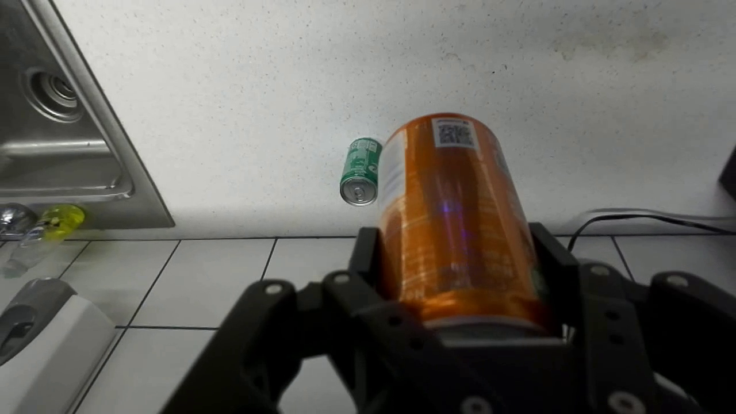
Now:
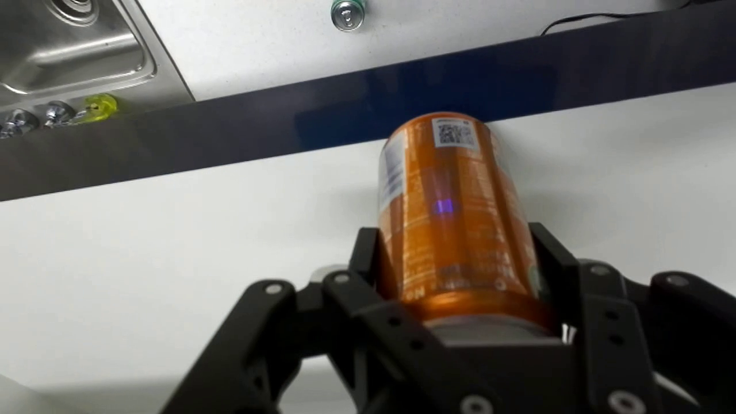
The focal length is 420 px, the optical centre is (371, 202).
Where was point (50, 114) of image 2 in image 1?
[6, 217]
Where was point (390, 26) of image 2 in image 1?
hidden
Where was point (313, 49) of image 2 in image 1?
[316, 197]
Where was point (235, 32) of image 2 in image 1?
[229, 169]
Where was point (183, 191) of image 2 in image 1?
out of view
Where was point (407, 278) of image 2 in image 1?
moved
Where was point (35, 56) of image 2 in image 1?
[8, 146]
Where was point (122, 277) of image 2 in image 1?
out of view
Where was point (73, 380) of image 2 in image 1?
out of view
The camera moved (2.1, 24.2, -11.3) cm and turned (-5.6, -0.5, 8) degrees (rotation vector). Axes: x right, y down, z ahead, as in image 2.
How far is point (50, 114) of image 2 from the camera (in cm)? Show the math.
Match in image 1: (6, 217)
Lens distortion: small
Corrected for the turn = (6, 217) rotated by (5.6, 0.5, -8) degrees = (17, 226)
Disparity in y = 226 - 114 = 112 px
Pixels from centre = 226 - 202 = 24 px
Depth = (focal length * move down - pixels from centre * move ahead) / disparity = (420 * 24.2 - 24 * (-11.3)) / 112 = (10164 - (-271.2)) / 112 = 10435.2 / 112 = 93.2 cm
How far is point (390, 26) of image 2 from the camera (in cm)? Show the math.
Match in image 1: hidden, so can't triangulate
Estimated depth ≈ 81.7 cm
